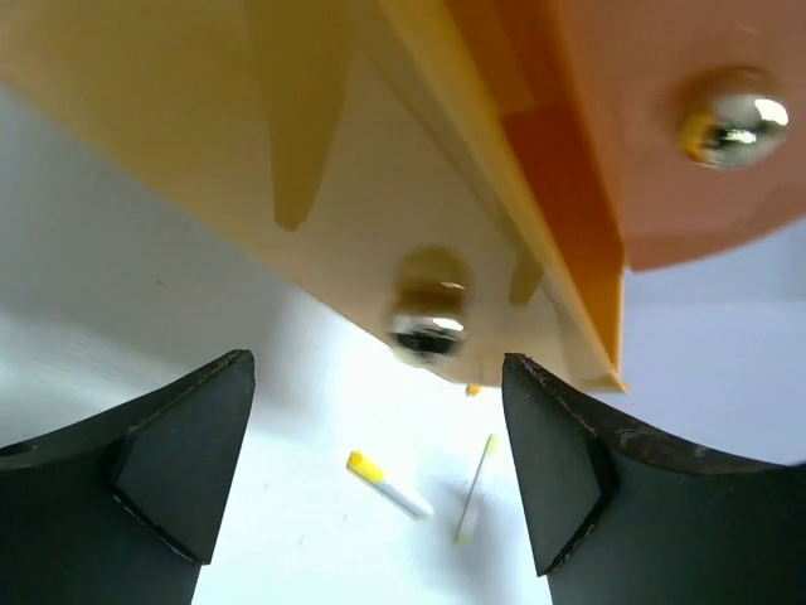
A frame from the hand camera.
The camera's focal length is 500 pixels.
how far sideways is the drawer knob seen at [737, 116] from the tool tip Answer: Approximately 86 millimetres to the right.
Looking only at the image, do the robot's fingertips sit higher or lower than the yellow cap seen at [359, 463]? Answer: In the image, the robot's fingertips appear higher than the yellow cap seen at [359, 463].
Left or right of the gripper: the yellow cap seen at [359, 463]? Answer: My answer: left.
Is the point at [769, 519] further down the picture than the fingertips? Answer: Yes.
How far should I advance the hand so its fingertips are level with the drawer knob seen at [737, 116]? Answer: Looks like 26 millimetres.
